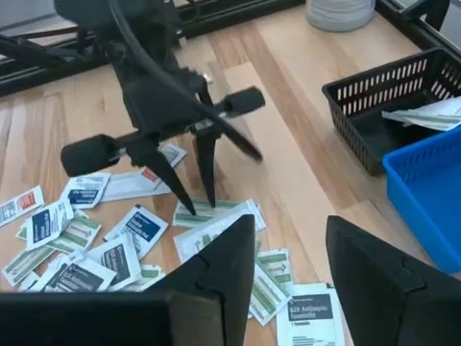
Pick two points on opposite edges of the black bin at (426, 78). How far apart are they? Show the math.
Physical size: about 15.6 cm
Opposite edges: (343, 136), (452, 57)
Apparent size = sqrt((452 - 343)^2 + (136 - 57)^2) = 135 px
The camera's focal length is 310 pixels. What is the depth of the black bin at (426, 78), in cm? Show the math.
Depth = focal length * physical size / apparent size = 310 * 15.6 / 135 = 35.8 cm
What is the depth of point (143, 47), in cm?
26.1
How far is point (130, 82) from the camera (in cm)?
24.8
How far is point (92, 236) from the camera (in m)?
0.321
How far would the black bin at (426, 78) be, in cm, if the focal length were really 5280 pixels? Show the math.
Depth = focal length * physical size / apparent size = 5280 * 15.6 / 135 = 610.1 cm
